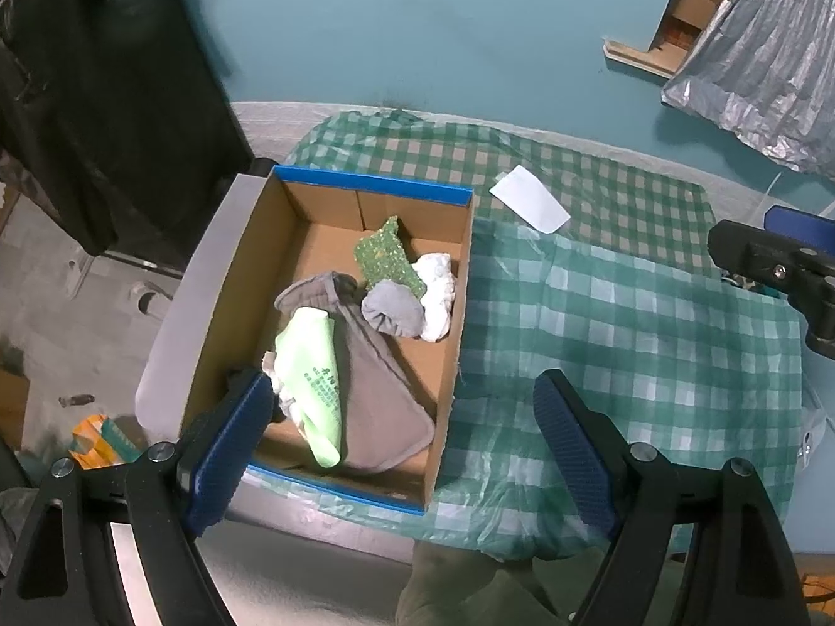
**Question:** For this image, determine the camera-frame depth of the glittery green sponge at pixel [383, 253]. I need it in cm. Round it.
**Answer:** 44cm

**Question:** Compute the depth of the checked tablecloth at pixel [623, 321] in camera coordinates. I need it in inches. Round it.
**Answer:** 17in

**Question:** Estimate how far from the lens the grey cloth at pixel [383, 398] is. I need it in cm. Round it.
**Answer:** 35cm

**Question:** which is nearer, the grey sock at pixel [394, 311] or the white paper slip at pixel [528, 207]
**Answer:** the grey sock

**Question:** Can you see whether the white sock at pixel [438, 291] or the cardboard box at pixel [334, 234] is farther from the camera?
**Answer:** the cardboard box

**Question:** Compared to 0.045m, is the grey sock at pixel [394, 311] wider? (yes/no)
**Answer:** yes

